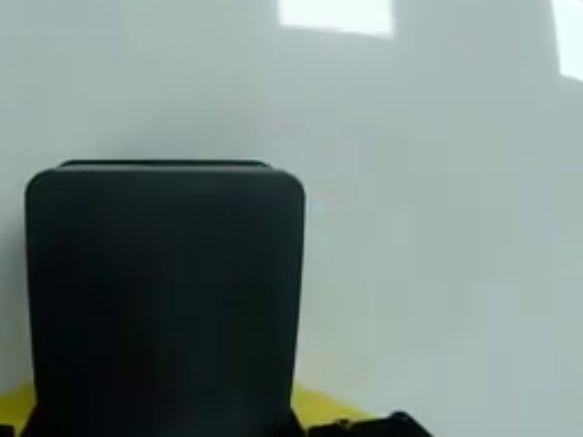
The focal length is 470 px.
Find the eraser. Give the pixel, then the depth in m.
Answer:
(167, 370), 0.078 m

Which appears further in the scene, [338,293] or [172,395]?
[338,293]

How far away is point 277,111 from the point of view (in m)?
0.114

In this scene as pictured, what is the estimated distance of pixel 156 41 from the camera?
10.3 cm

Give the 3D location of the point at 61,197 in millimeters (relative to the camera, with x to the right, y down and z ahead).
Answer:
(-37, -4, 70)

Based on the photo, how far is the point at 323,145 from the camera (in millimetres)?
118

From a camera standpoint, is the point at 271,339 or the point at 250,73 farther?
the point at 250,73

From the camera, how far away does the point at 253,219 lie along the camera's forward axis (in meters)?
0.080

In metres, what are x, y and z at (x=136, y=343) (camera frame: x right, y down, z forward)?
(-0.026, 0.022, 0.076)

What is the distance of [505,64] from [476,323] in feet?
0.259

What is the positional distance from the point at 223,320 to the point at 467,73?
0.330 feet

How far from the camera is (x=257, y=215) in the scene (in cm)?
8.0

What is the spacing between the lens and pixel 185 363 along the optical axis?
0.079m

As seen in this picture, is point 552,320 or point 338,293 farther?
point 552,320

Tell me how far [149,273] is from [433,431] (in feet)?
0.382

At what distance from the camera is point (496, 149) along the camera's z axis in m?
0.135

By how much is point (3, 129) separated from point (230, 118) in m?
0.055

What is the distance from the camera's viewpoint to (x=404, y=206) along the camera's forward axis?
0.417ft
